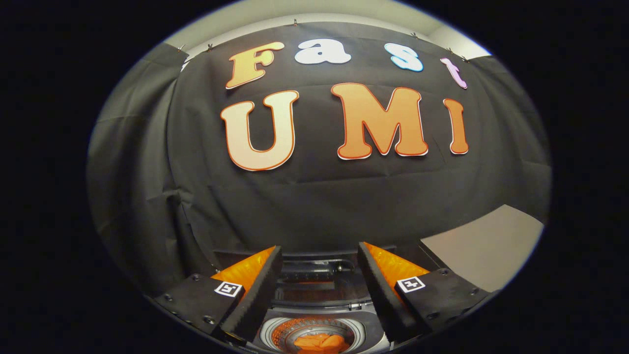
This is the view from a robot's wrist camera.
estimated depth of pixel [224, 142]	59.5cm.
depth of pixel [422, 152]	56.0cm.
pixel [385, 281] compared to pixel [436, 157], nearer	Pixel [385, 281].
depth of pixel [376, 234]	62.9cm.
